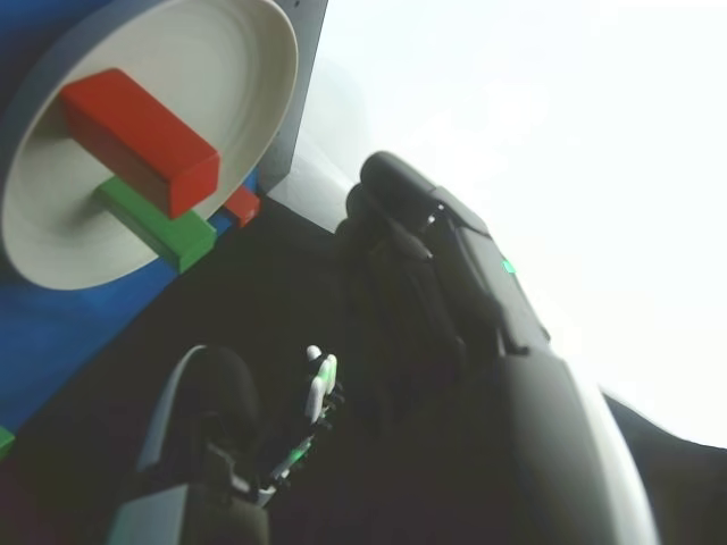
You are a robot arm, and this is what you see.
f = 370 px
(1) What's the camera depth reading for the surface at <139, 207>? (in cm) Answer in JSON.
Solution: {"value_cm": 21.7}
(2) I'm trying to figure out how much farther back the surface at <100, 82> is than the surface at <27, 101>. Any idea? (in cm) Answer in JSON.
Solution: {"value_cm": 3.4}
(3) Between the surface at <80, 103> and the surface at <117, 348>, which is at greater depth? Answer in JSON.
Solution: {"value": "surface at <117, 348>"}
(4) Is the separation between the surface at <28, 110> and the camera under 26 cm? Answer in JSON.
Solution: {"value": true}
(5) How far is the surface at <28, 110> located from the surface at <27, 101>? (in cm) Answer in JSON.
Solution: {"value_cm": 0.3}
